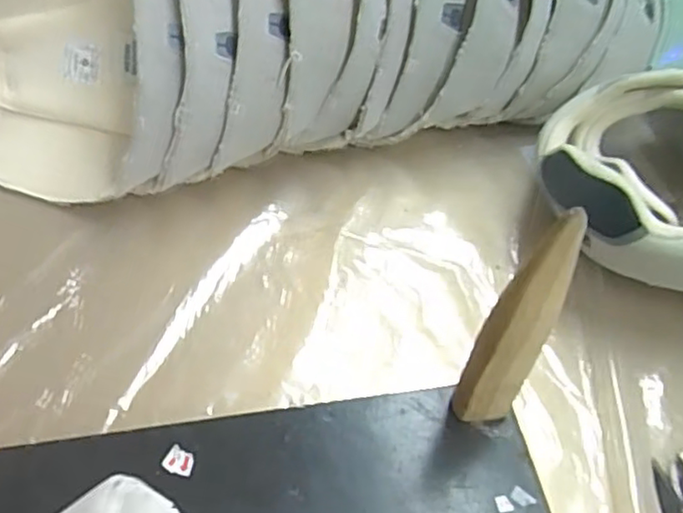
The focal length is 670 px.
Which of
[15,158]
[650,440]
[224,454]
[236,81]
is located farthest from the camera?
[15,158]

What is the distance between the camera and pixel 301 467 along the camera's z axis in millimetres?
322

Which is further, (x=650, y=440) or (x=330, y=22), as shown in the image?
(x=330, y=22)

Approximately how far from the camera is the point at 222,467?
32.1 cm

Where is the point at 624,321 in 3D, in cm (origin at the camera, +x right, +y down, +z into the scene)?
(17.7, 4.1, 41.7)

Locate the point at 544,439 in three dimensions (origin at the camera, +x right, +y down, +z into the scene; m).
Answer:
(0.112, 0.100, 0.366)

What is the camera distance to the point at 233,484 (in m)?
0.316

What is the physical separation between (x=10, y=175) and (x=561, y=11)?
0.392 meters

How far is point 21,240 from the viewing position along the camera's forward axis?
0.432m

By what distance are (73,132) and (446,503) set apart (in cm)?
33.9

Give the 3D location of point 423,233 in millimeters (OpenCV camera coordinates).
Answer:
(56, -16, 452)

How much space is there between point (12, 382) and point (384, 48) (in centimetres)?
30.0

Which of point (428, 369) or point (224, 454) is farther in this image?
point (428, 369)

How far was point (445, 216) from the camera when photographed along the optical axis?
0.463m

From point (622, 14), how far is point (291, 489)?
400mm

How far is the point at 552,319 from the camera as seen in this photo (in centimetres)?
27.5

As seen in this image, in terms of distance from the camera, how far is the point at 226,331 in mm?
397

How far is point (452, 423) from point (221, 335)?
143 millimetres

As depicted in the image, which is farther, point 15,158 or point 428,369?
point 15,158

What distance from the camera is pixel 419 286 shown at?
1.391 feet

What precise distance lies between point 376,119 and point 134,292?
199 mm

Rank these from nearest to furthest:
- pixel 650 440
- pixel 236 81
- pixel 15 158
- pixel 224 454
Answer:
pixel 224 454, pixel 650 440, pixel 236 81, pixel 15 158

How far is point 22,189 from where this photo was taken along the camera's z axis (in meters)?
0.444
